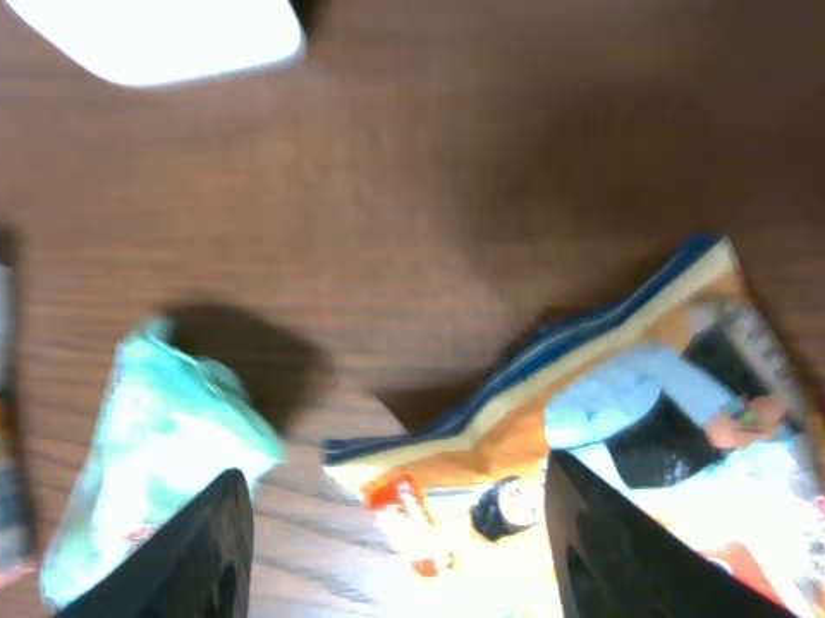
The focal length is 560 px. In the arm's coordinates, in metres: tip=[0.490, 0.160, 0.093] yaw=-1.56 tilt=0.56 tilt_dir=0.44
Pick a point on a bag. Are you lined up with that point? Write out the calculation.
Bag: at (652, 388)
Where the gripper would land: (438, 447)
Gap right in the image ≈ 0.056 m
Gap up in the image ≈ 0.017 m
Image right, in the arm's axes = (cos(yaw), sin(yaw)) = (cos(-1.56), sin(-1.56)) = (0.011, -1.000)
Image up, in the arm's axes = (-sin(yaw), cos(yaw)) = (1.000, 0.011)
Move = gap right * image right + gap up * image up = 0.056 * (0.011, -1.000) + 0.017 * (1.000, 0.011) = (0.018, -0.056) m
Goal = tip + move = (0.490, 0.160) + (0.018, -0.056) = (0.508, 0.104) m
Length of the move = sqrt(0.018^2 + (-0.056)^2) = 0.059 m
Lined up (within 0.02 m)? 0.059 >= 0.02, so no
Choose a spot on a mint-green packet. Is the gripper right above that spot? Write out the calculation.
Mint-green packet: at (183, 430)
Where the gripper would land: (438, 447)
Gap right in the image ≈ -0.078 m
Gap up in the image ≈ 0.002 m
Image right, in the arm's axes = (cos(yaw), sin(yaw)) = (cos(-1.56), sin(-1.56)) = (0.011, -1.000)
Image up, in the arm's axes = (-sin(yaw), cos(yaw)) = (1.000, 0.011)
Move = gap right * image right + gap up * image up = -0.078 * (0.011, -1.000) + 0.002 * (1.000, 0.011) = (0.001, 0.078) m
Goal = tip + move = (0.490, 0.160) + (0.001, 0.078) = (0.491, 0.238) m
Length of the move = sqrt(0.001^2 + 0.078^2) = 0.078 m
Lined up (within 0.02 m)? 0.078 >= 0.02, so no
